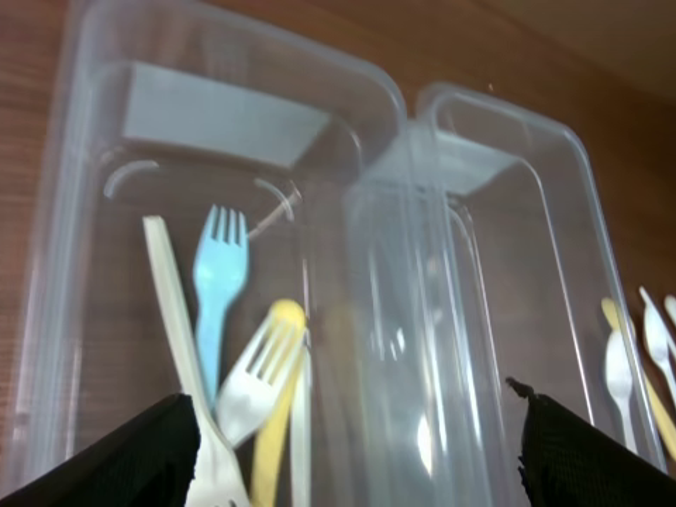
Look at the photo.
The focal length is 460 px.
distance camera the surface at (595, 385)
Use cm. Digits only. 36.6
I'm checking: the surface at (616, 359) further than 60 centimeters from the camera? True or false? false
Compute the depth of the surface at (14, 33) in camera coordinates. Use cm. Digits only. 23.5
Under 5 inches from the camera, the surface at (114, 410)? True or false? false
